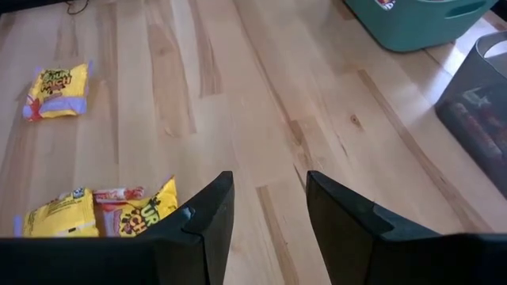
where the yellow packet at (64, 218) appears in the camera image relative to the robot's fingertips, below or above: Below
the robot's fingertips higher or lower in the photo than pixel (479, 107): Lower
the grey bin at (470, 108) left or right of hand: Right
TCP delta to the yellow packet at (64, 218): 17.4 cm to the left / 8.5 cm down / 8.9 cm forward
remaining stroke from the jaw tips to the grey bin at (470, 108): 14.2 cm
